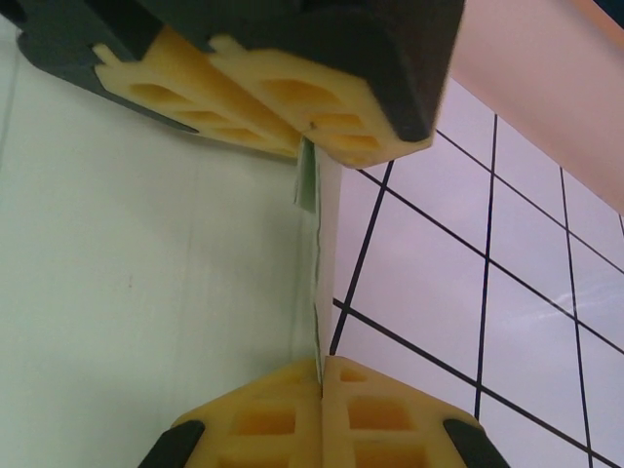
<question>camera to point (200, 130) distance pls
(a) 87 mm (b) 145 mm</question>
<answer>a</answer>
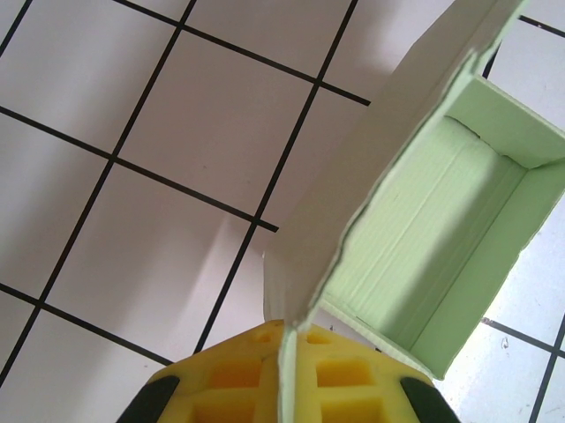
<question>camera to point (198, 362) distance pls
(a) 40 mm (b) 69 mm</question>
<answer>b</answer>
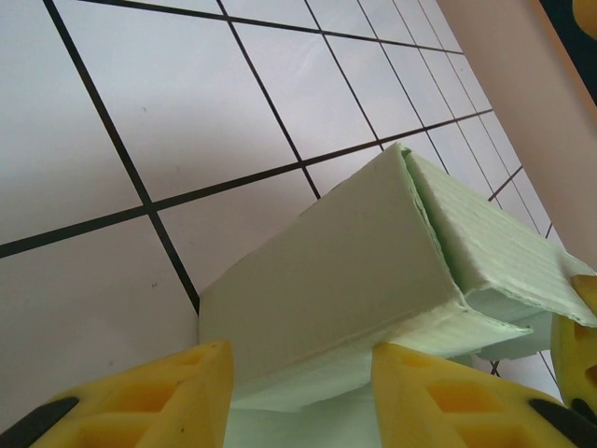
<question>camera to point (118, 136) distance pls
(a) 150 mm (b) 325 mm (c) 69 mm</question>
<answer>a</answer>
